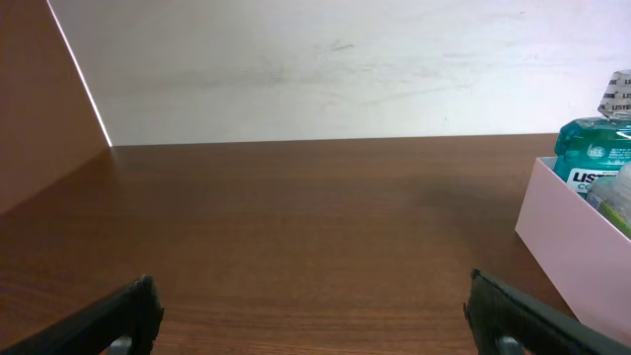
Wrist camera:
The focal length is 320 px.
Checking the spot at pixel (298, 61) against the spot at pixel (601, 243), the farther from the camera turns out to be the spot at pixel (298, 61).
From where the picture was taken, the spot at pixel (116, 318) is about 2.9 inches away.
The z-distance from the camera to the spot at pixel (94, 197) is 20.1 inches.
